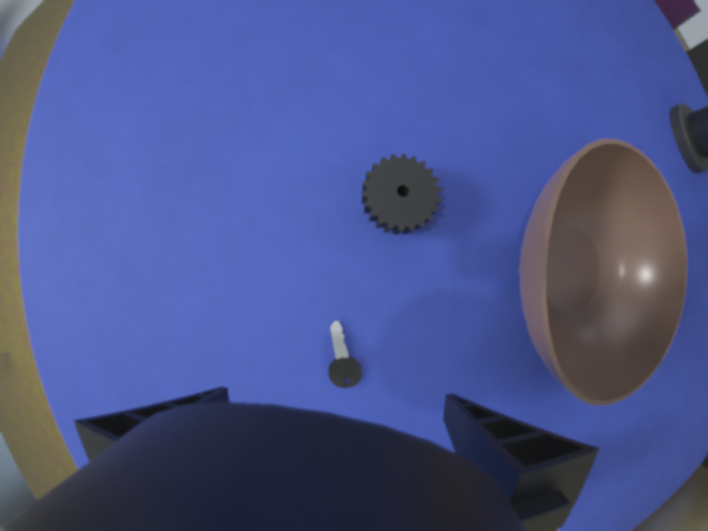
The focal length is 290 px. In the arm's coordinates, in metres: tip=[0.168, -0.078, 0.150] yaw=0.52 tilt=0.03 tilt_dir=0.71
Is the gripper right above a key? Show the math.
Key: pixel (342, 361)
Going straight down, the gripper lands at: (342, 347)
Offset right in the image ≈ -0.001 m
Offset up in the image ≈ -0.009 m
Image right, in the arm's axes = (cos(yaw), sin(yaw)) = (cos(0.52), sin(0.52)) = (0.868, 0.497)
Image up, in the arm's axes = (-sin(yaw), cos(yaw)) = (-0.497, 0.868)
Move = offset right × image right + offset up × image up = -0.001 × (0.868, 0.497) + (-0.009) × (-0.497, 0.868) = (0.004, -0.008) m
New position = tip + move = (0.168, -0.078) + (0.004, -0.008) = (0.172, -0.086) m
Length of the move = √(0.004² + (-0.008)²) = 0.009 m
Lined up (within 0.02 m)? 0.009 < 0.02, so yes
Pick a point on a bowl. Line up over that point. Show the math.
Bowl: pixel (603, 271)
Going straight down, the gripper lands at: (342, 347)
Offset right in the image ≈ 0.199 m
Offset up in the image ≈ 0.044 m
Image right, in the arm's axes = (cos(yaw), sin(yaw)) = (cos(0.52), sin(0.52)) = (0.868, 0.497)
Image up, in the arm's axes = (-sin(yaw), cos(yaw)) = (-0.497, 0.868)
Move = offset right × image right + offset up × image up = 0.199 × (0.868, 0.497) + 0.044 × (-0.497, 0.868) = (0.151, 0.137) m
New position = tip + move = (0.168, -0.078) + (0.151, 0.137) = (0.319, 0.059) m
Length of the move = √(0.151² + 0.137²) = 0.204 m
Lined up to begin with (within 0.02 m)? 0.204 ≥ 0.02, so no
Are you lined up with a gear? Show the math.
Gear: pixel (394, 205)
Going straight down, the gripper lands at: (342, 347)
Offset right in the image ≈ 0.029 m
Offset up in the image ≈ 0.080 m
Image right, in the arm's axes = (cos(yaw), sin(yaw)) = (cos(0.52), sin(0.52)) = (0.868, 0.497)
Image up, in the arm's axes = (-sin(yaw), cos(yaw)) = (-0.497, 0.868)
Move = offset right × image right + offset up × image up = 0.029 × (0.868, 0.497) + 0.080 × (-0.497, 0.868) = (-0.015, 0.084) m
New position = tip + move = (0.168, -0.078) + (-0.015, 0.084) = (0.153, 0.006) m
Length of the move = √((-0.015)² + 0.084²) = 0.085 m
Lined up (within 0.02 m)? 0.085 ≥ 0.02, so no
